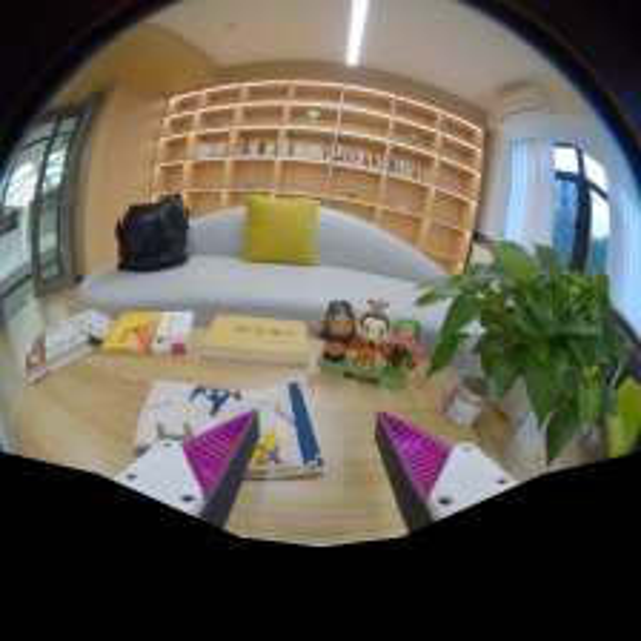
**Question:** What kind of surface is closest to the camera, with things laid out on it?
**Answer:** It is a light wood-look tabletop.

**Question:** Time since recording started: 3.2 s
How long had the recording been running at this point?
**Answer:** The recording had been running for 3.2 s.

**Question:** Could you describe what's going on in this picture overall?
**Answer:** A two-jawed gripper with purple ribbed inner faces reaches over a table holding books, a folded patterned cloth, a trio of colorful figurines and a leafy green plant. Behind the table is a pale curved sofa with a yellow-green cushion and a black bag on it. A large lit shelving unit with rows of books fills the back wall, and there are windows on the right.

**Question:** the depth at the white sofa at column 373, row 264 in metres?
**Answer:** 1.40 meters

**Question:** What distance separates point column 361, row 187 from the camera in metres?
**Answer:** 2.47 meters

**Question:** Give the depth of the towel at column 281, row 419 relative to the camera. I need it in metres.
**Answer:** 0.32 meters

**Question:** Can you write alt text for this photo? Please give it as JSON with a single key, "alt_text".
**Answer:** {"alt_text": "Fisheye view of a gripper over a wooden table with books, a folded cloth, figurines and a plant, in front of a pale sofa and a lit bookcase."}

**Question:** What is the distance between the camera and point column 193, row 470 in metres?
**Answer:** 0.08 meters

